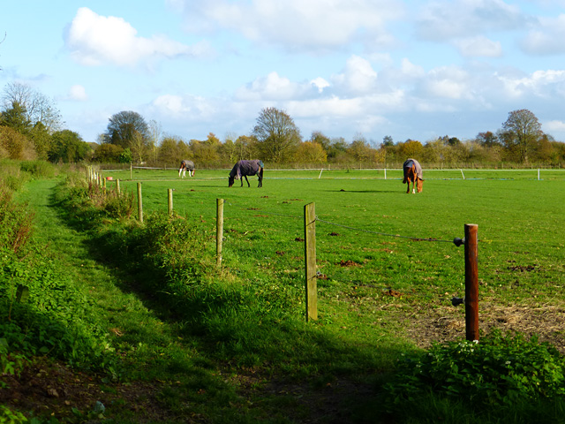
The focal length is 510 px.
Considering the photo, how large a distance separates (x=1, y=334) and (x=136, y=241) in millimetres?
6728

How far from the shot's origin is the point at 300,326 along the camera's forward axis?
6.47m

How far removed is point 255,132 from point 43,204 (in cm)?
5654

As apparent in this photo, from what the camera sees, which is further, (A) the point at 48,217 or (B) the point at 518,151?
(B) the point at 518,151

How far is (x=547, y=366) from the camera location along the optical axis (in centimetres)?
396

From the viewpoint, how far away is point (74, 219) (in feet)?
55.6

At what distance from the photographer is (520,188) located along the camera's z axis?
109ft

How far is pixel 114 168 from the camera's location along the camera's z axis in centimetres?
7412

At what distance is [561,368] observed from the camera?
4.05 m

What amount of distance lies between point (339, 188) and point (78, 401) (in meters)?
31.7

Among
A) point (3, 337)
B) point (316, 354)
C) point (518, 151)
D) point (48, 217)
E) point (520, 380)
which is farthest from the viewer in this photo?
point (518, 151)

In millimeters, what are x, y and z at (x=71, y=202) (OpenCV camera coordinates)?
(-8559, -377, 20625)

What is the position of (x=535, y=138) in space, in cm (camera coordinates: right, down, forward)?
(3776, -1101, 7575)

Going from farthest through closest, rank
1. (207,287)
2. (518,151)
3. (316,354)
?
1. (518,151)
2. (207,287)
3. (316,354)

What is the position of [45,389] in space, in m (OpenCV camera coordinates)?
(-1.97, 1.48, 4.21)

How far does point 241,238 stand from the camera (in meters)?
13.1

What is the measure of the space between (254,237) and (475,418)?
995 centimetres

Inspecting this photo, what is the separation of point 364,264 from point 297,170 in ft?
181

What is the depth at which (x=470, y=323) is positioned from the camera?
4906 mm

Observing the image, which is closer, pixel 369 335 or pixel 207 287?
pixel 369 335

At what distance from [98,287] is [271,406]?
517cm

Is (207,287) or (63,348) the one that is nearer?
(63,348)

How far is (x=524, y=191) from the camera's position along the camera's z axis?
30.9 metres
